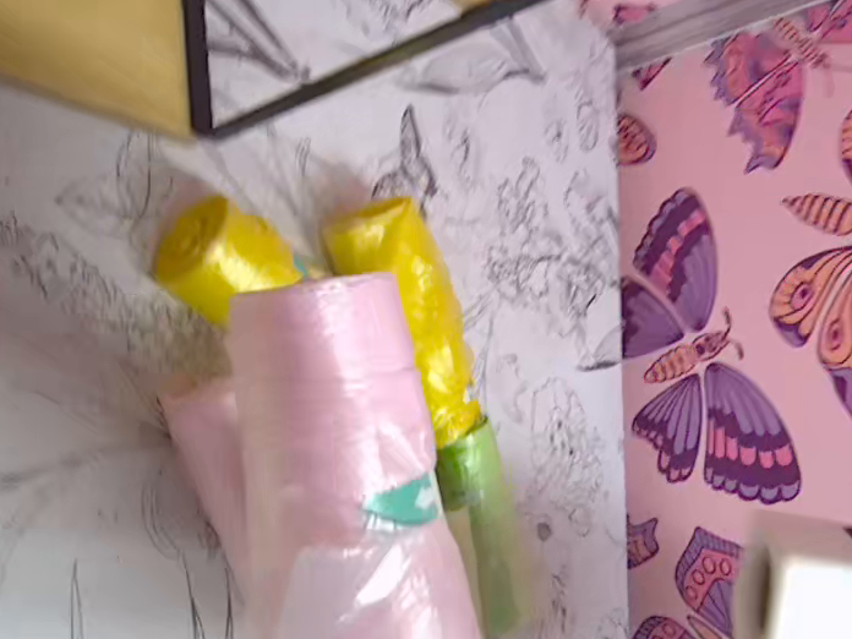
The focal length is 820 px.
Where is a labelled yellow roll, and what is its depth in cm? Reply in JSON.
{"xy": [380, 239], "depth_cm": 46.1}
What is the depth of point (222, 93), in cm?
43.1
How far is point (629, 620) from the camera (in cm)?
80.2
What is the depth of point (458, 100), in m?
0.628
